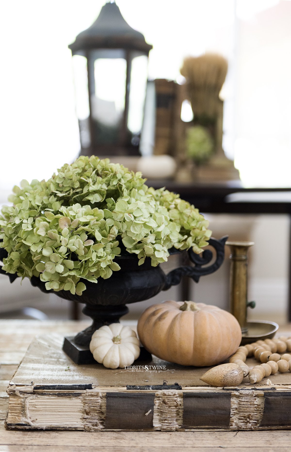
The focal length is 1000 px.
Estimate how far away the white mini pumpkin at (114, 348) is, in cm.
147.3
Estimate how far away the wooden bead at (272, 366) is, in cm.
145.4
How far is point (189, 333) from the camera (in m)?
1.46
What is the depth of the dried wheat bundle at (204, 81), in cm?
348.8
